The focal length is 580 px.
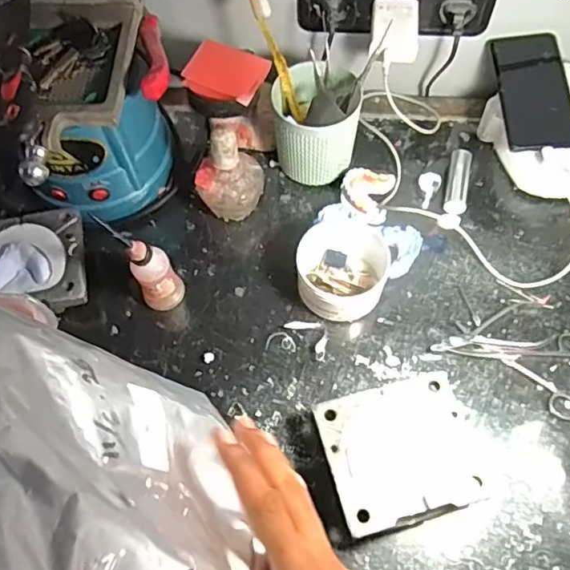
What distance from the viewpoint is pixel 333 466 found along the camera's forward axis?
0.496 meters

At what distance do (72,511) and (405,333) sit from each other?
1.446 ft

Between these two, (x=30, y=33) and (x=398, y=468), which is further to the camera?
(x=30, y=33)

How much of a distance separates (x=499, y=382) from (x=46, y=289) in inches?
18.63

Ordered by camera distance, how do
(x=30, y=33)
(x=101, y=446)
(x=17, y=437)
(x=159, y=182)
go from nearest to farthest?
(x=17, y=437), (x=101, y=446), (x=30, y=33), (x=159, y=182)

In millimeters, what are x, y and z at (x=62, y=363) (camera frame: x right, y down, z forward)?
(-117, 41, 303)

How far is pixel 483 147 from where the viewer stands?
2.357ft

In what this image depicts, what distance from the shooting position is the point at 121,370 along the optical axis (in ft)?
1.146

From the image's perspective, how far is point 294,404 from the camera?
1.882 feet

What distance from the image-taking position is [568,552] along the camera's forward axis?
511mm

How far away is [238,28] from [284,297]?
0.338 m

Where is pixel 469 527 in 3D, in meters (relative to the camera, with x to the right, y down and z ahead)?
(0.165, 0.217, 0.521)

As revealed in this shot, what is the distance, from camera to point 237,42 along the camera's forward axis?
2.319ft

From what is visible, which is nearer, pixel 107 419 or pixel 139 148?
pixel 107 419

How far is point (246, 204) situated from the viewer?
64.0cm

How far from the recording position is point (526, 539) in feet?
1.687

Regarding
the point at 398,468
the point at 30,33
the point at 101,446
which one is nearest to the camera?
the point at 101,446

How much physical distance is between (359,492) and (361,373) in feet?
0.433

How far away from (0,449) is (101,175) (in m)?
0.445

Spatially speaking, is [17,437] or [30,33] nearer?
[17,437]

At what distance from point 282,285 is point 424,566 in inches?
11.86

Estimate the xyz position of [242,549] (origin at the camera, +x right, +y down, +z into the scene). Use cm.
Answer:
(-2.5, 15.4, 33.8)

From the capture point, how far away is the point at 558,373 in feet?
1.913
